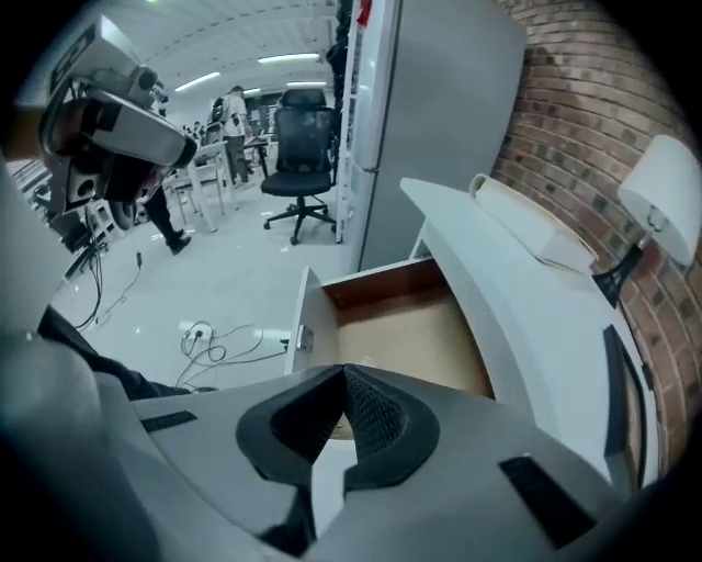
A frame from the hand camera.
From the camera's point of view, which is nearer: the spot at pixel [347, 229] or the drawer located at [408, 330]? drawer located at [408, 330]
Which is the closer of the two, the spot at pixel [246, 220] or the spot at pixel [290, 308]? spot at pixel [290, 308]
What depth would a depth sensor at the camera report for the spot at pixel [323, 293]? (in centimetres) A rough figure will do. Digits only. 36
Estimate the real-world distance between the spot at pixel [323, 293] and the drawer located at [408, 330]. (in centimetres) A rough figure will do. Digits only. 20
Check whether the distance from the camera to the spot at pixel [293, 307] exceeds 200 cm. nope
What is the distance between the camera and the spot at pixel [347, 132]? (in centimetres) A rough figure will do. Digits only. 76
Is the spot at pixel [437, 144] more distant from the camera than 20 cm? yep
